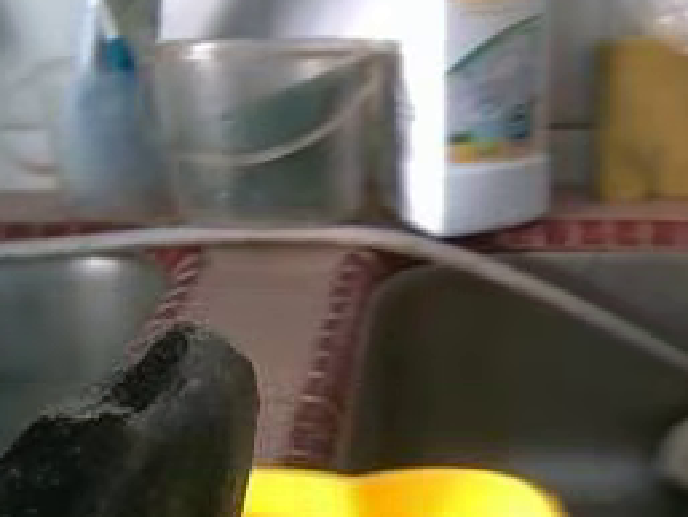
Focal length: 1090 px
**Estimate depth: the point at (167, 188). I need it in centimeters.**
About 61 cm.

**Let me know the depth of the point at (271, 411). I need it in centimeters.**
About 39 cm.

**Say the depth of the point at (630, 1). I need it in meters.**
About 0.57 m.

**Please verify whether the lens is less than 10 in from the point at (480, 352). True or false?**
False.

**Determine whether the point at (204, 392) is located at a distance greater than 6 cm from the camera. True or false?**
True.

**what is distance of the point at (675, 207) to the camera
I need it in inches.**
About 23 in.

